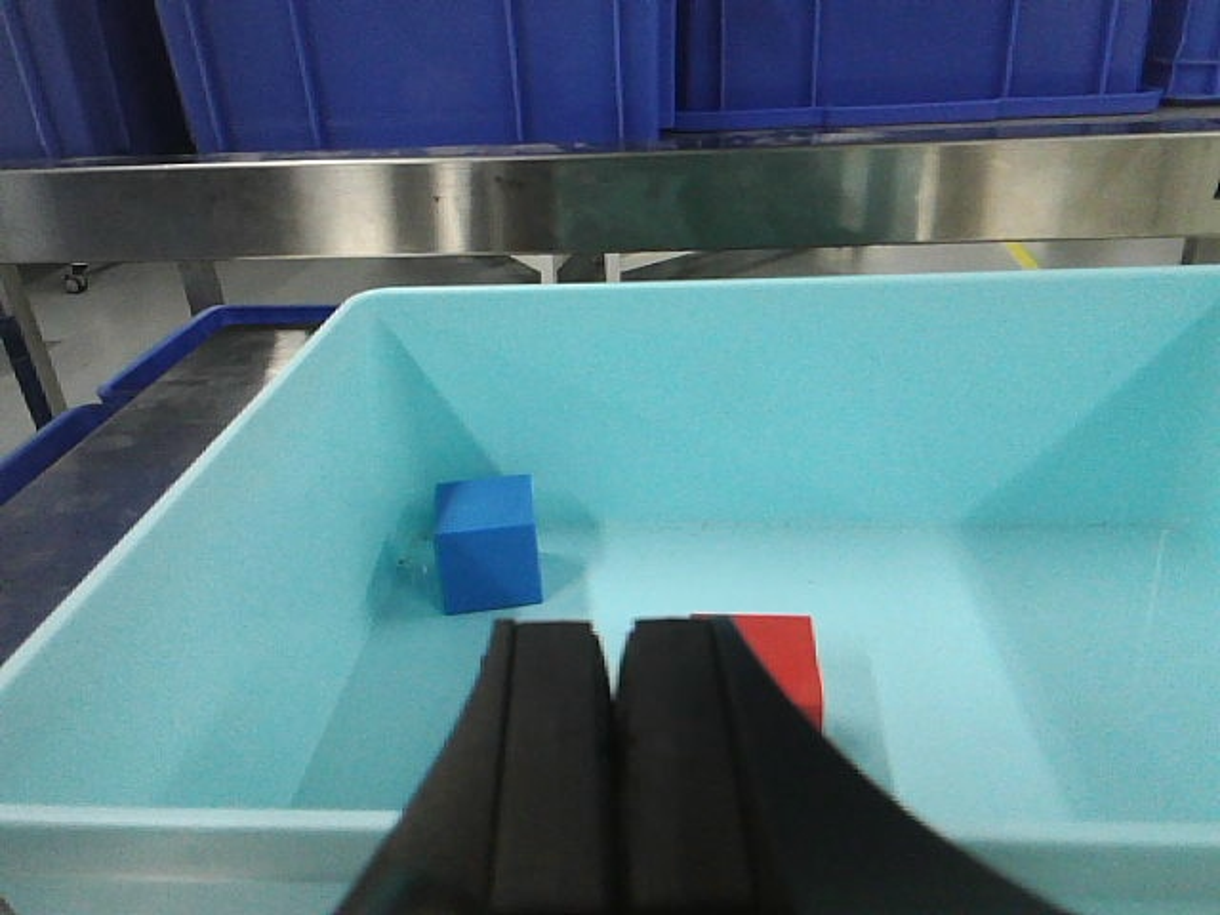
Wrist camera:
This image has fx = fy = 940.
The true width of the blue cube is 3 cm.
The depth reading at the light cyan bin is 24 cm.
